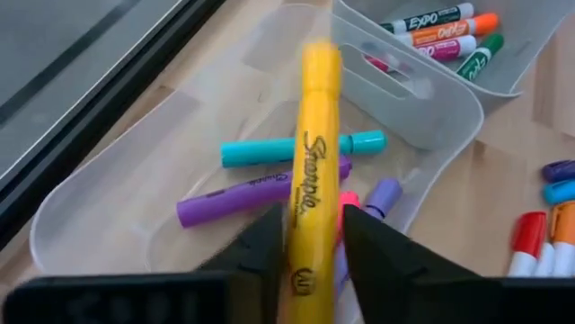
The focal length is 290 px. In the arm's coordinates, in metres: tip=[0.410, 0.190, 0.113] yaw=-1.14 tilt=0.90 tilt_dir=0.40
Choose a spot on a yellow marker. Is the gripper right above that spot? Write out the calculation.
Yellow marker: pixel (314, 135)
Spot straight below the gripper: (317, 215)
Error right in the picture ~ -0.001 m
Error up in the picture ~ 0.026 m
Picture right, in the arm's axes = (cos(yaw), sin(yaw)) = (cos(-1.14), sin(-1.14)) = (0.418, -0.909)
Picture up, in the arm's axes = (-sin(yaw), cos(yaw)) = (0.909, 0.418)
Move = error right * picture right + error up * picture up = -0.001 * (0.418, -0.909) + 0.026 * (0.909, 0.418) = (0.023, 0.012) m
Target = tip + move = (0.410, 0.190) + (0.023, 0.012) = (0.433, 0.202) m
Length of the move = sqrt(0.023**2 + 0.012**2) = 0.026 m
Lined up (within 0.02 m)? 0.026 >= 0.02, so no
